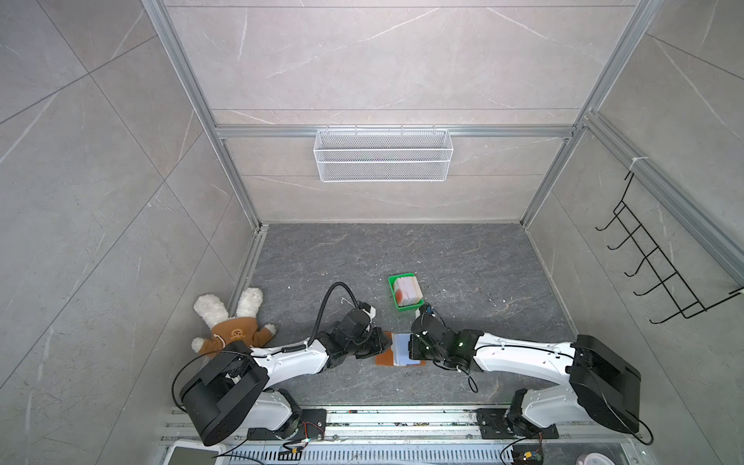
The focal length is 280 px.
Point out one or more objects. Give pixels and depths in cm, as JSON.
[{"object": "white teddy bear brown shirt", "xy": [224, 328], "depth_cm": 84.7}, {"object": "green plastic card bin", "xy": [392, 279], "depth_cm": 100.1}, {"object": "stack of cards in bin", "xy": [407, 290], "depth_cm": 96.2}, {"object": "aluminium front rail", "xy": [369, 425], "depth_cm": 76.1}]
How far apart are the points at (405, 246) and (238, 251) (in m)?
0.684
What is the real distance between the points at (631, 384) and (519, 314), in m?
0.519
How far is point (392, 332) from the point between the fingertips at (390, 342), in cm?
5.9
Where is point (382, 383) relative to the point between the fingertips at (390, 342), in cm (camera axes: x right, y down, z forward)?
-2.4, 10.9, -3.0
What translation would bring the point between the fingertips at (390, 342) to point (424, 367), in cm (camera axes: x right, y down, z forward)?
10.4, 7.5, -0.5
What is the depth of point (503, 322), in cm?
94.1
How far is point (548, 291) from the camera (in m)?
1.031
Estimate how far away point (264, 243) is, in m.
1.168
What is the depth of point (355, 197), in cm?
116.7
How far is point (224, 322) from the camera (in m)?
0.855
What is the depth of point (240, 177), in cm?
108.4
